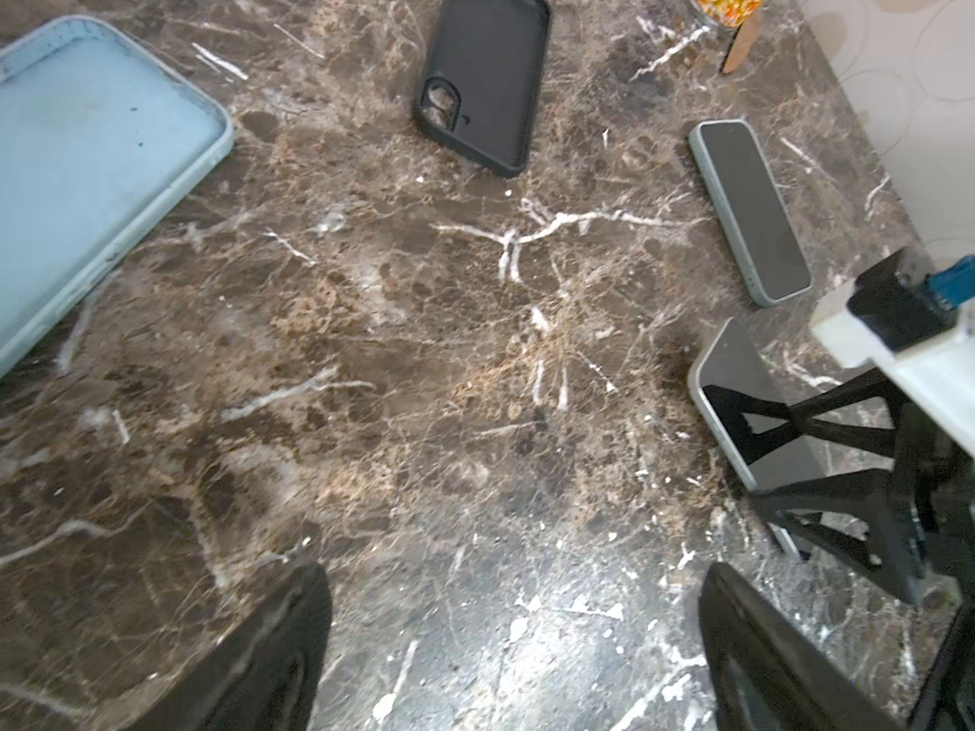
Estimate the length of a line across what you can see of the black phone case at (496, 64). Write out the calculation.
Physical span ≈ 7.7 cm
Edges: (429, 47), (541, 76)
Apparent span = √((541 − 429)² + (76 − 47)²) = 116 px
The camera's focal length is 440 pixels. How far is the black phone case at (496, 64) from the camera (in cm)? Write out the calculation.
Depth = focal length × physical span / apparent span = 440 × 7.7 / 116 = 29.2 cm
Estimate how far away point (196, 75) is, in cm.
20.8
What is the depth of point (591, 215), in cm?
29.3
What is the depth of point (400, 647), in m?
0.18
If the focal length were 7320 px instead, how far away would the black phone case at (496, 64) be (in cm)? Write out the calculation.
Depth = focal length × physical span / apparent span = 7320 × 7.7 / 116 = 485.9 cm
